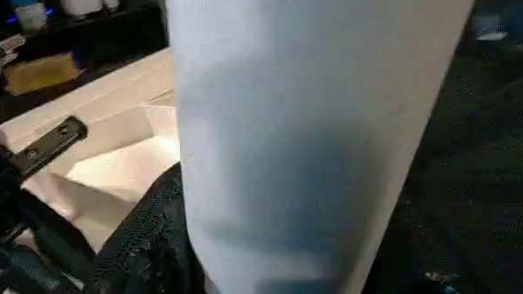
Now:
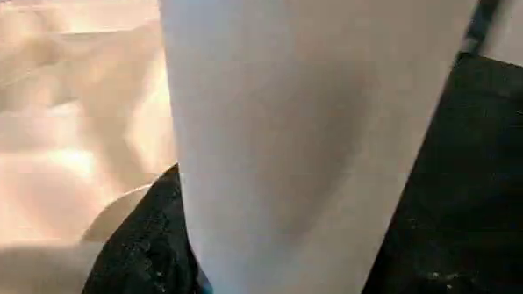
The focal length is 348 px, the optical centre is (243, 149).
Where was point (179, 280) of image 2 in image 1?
on the gripper
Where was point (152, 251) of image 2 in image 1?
on the gripper
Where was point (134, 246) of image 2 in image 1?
on the gripper
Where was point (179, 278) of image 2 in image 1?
on the gripper
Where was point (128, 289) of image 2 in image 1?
on the gripper
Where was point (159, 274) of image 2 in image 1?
on the gripper
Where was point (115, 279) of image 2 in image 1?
on the gripper
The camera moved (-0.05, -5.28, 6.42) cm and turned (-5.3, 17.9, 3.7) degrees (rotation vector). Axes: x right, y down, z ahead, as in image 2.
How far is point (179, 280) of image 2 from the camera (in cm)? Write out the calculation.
Match in image 1: it moves with the camera, so can't triangulate
Estimated depth ≈ 6.8 cm
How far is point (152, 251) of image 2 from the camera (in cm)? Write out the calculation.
Match in image 1: it moves with the camera, so can't triangulate
Estimated depth ≈ 6.5 cm
